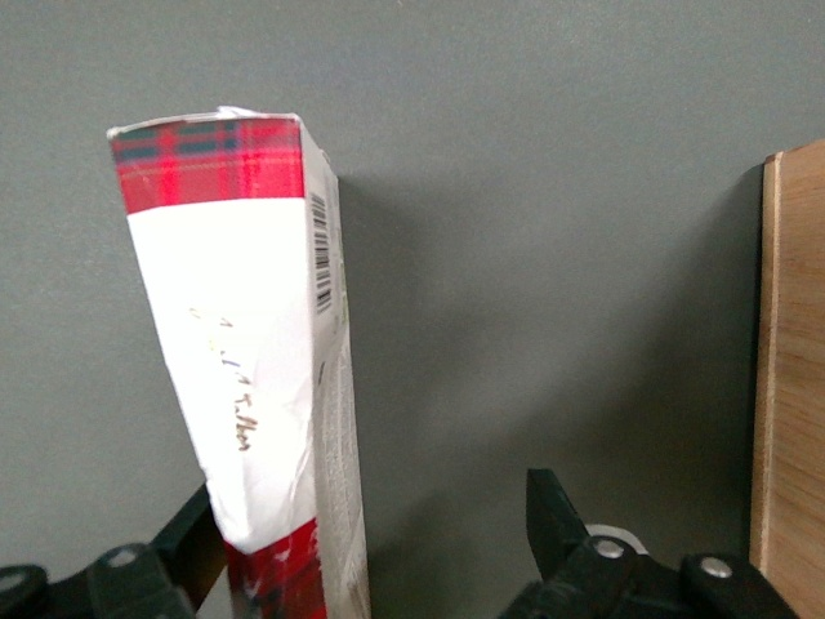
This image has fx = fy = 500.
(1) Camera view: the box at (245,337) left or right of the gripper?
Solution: Left
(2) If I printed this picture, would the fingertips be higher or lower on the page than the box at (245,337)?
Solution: Lower
